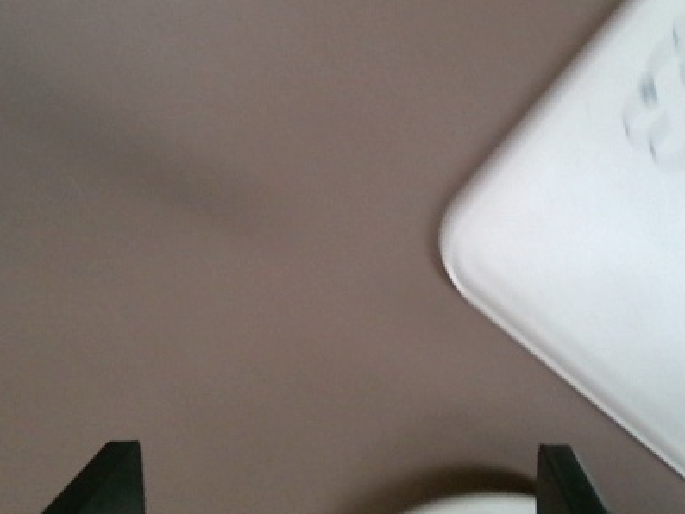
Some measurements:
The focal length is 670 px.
How far is pixel x=259, y=488 from me, looking through this camera (millimeters)? Leave out the unit.
385
Quick one: depth of the tray at pixel x=635, y=275 (millimeters)? Leave out the unit.
354
what is distance of pixel x=113, y=499 to the camera
In millimeters, please. Leave out the unit.
141
